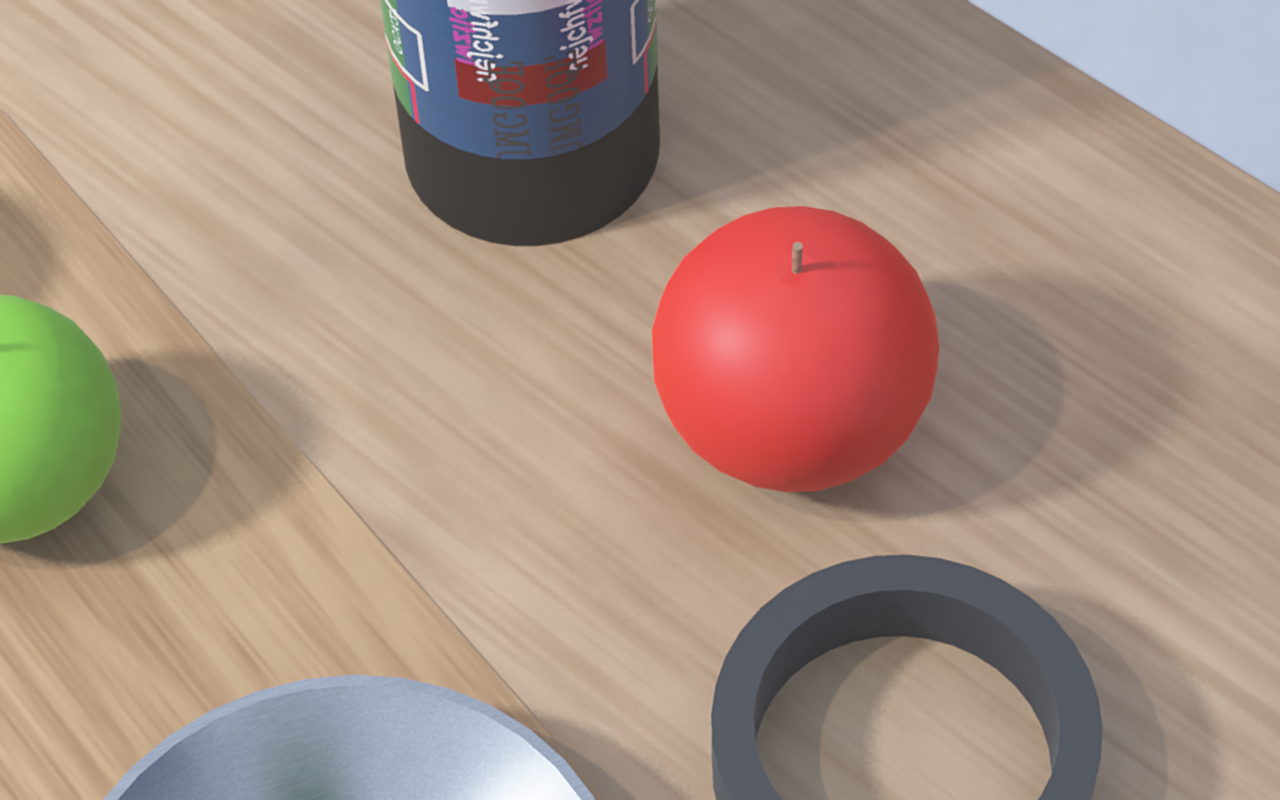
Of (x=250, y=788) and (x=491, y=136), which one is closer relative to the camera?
(x=250, y=788)

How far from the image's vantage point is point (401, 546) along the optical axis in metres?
0.798

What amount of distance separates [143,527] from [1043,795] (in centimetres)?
25.4

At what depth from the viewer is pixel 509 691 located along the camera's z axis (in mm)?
772

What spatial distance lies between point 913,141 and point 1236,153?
1.165 m

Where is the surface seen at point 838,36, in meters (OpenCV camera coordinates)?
(0.060, -0.110, 0.896)

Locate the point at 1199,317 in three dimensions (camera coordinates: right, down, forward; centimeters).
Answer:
(15.7, -2.3, 83.4)

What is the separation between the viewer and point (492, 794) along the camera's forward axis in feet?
2.427

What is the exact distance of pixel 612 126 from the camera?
825 millimetres

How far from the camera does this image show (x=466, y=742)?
29.23 inches

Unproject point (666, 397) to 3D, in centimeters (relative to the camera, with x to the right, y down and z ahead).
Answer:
(0.7, -0.1, 77.8)

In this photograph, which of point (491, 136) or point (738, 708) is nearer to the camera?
point (738, 708)

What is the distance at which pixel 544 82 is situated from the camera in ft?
2.610

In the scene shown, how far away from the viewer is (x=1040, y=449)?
810mm

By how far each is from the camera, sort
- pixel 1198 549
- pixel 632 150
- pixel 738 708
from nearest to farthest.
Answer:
pixel 738 708, pixel 1198 549, pixel 632 150

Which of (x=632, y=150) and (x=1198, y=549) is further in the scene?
(x=632, y=150)

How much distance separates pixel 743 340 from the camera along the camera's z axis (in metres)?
0.754

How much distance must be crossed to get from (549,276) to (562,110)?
60mm

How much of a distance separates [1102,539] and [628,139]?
6.85 inches

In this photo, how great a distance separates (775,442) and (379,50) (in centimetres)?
21.3

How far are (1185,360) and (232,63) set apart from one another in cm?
29.8

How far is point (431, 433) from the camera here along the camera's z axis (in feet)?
2.686

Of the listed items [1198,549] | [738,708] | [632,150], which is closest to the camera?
[738,708]
